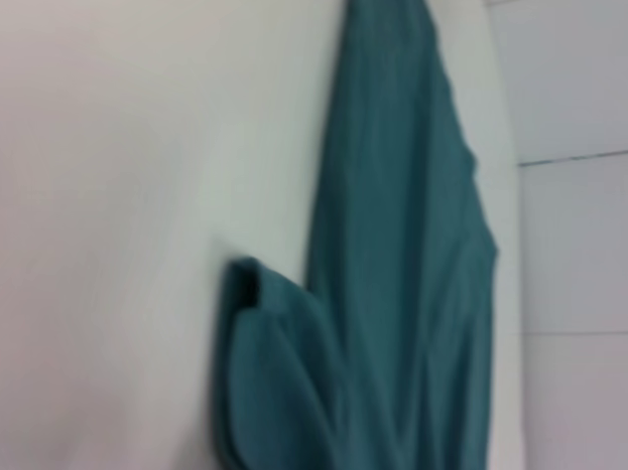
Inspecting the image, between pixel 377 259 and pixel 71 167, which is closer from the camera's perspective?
pixel 71 167

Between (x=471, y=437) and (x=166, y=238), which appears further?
(x=471, y=437)

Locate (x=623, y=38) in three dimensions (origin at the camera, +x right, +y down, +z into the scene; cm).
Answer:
(52.7, -33.6, 106.5)

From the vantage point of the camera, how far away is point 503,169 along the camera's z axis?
1094mm

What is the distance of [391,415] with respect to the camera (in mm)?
385

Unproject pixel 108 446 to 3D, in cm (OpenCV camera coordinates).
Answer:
(-5.7, 5.9, 17.2)

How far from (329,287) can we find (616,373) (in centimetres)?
90.2

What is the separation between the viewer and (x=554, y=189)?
127.2cm

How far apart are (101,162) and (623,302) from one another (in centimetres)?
110.1

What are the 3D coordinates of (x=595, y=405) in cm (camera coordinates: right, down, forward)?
(45.5, 27.7, 101.0)

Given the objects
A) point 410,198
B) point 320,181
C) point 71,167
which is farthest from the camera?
point 410,198

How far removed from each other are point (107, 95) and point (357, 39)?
24.5 centimetres

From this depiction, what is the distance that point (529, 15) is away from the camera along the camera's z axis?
106.0cm

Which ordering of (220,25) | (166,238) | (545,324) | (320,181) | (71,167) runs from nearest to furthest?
(71,167) < (166,238) < (220,25) < (320,181) < (545,324)

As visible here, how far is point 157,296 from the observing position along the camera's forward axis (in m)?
0.196

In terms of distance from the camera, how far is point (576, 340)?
1.083 metres

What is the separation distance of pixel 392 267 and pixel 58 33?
0.972ft

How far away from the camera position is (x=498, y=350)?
2.751 ft

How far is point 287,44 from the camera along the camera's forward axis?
299 millimetres

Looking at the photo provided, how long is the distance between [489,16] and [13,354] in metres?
1.071

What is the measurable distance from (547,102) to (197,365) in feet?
3.737

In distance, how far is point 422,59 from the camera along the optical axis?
56.9 cm

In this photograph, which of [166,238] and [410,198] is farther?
[410,198]
